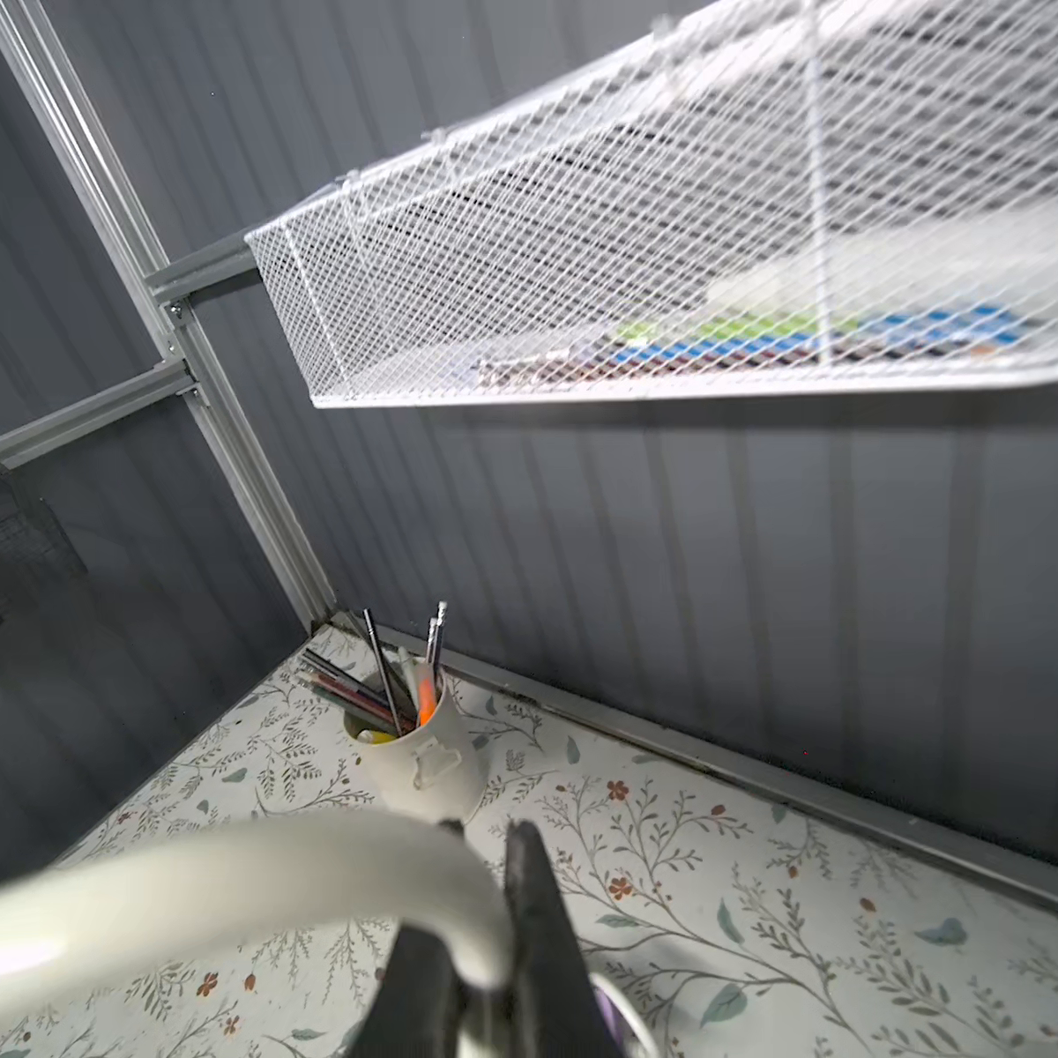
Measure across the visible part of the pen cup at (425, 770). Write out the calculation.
Real size ~ 8.5 cm
Edge pixels: (381, 798), (471, 743)
Size in the image = sqrt((471 - 381)**2 + (798 - 743)**2) = 105 px
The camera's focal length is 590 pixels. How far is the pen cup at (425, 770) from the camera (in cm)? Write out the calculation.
Depth = focal length * real size / size in the image = 590 * 8.5 / 105 = 47.8 cm
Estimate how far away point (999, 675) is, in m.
0.333
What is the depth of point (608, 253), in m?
0.303
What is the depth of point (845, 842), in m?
0.402
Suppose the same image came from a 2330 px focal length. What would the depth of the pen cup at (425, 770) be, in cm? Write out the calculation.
Depth = focal length * real size / size in the image = 2330 * 8.5 / 105 = 188.6 cm
